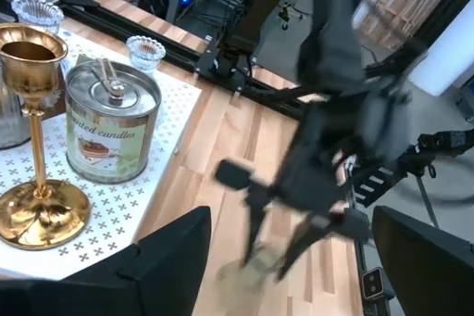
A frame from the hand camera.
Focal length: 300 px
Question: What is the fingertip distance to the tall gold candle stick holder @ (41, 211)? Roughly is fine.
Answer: 24 centimeters

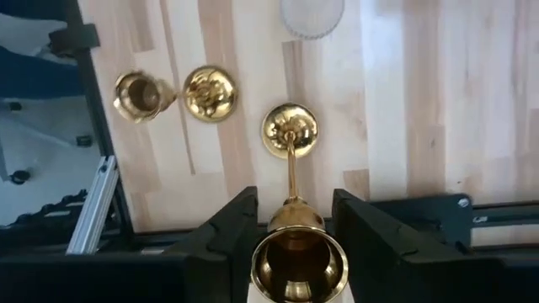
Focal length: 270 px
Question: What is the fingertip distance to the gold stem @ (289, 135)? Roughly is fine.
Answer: 20 centimeters

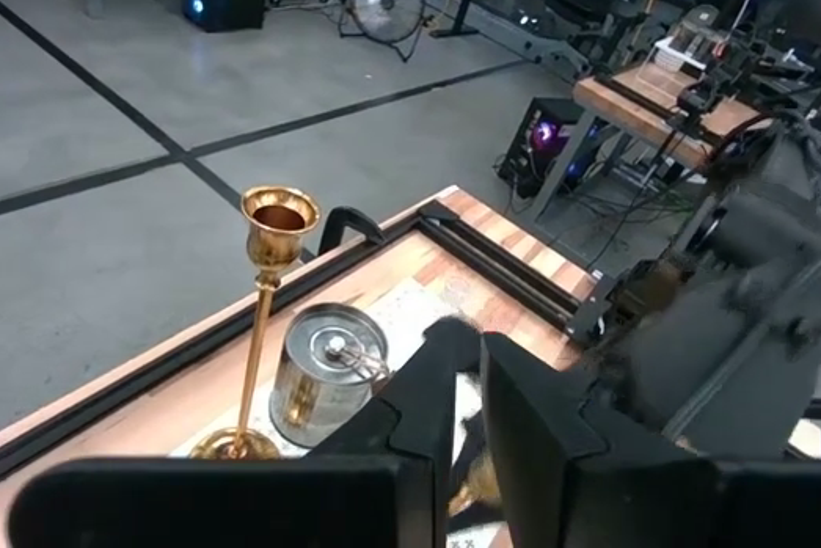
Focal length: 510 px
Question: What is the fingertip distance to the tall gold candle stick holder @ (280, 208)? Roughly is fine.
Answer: 14 centimeters

